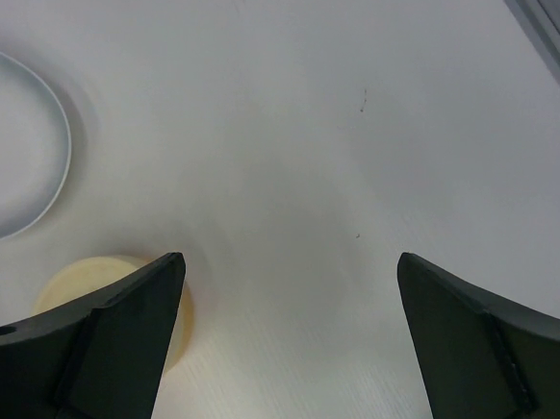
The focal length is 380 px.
Q: how far away is the spot at <36, 403> from the camera in this shot
Measure in centimeters. Round it.
A: 7
Q: how much further back is the spot at <352, 193> compared to the spot at <553, 339>
Measure in centimeters. Round it.
A: 29
Q: Say the depth of the spot at <176, 103>. Measure in centimeters. Round it.
A: 38
Q: What depth does the camera see the spot at <38, 110> at (centimeters)? Round it.
A: 38
Q: the camera and the spot at <101, 108> less than 60 centimetres apart?
A: yes
Q: What depth does the camera see the spot at <176, 77> at (centimeters)? Round it.
A: 38
